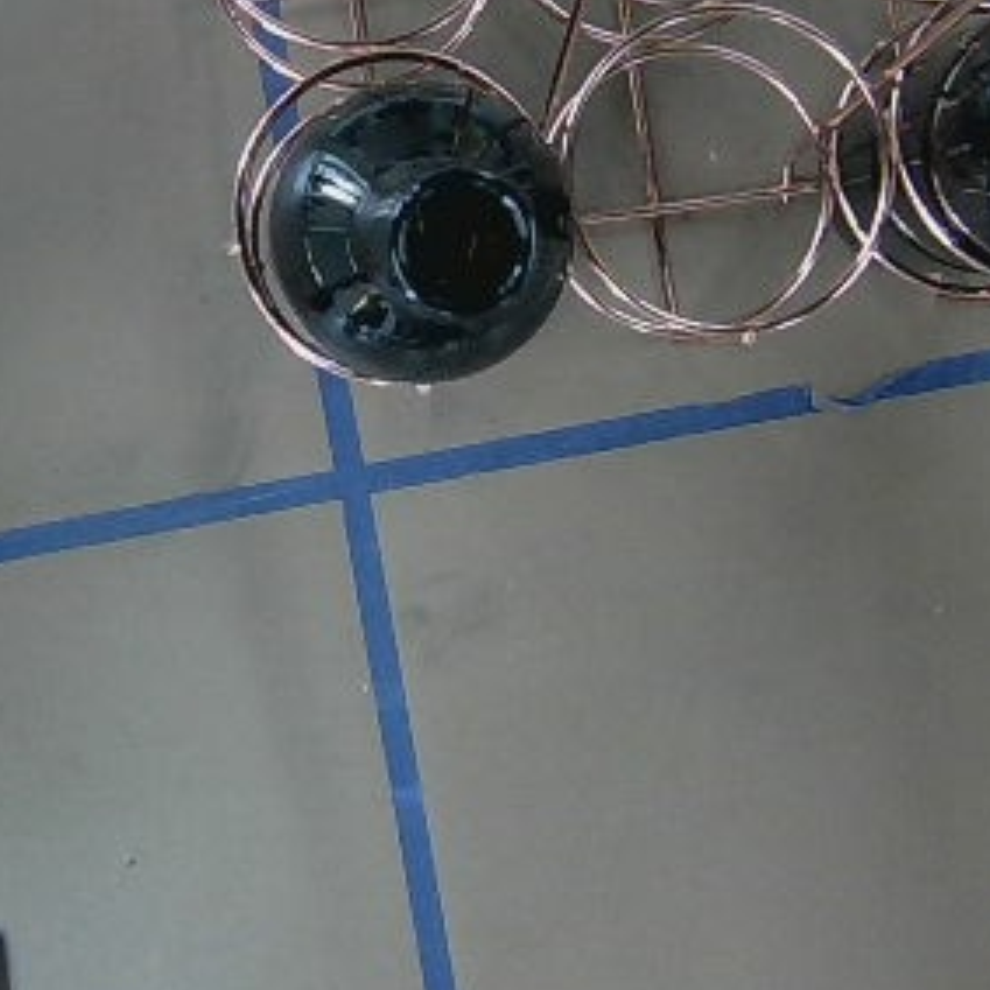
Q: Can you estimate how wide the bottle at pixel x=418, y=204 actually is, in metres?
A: 0.069 m.
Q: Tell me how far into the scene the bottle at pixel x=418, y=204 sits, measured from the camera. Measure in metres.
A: 0.278 m.
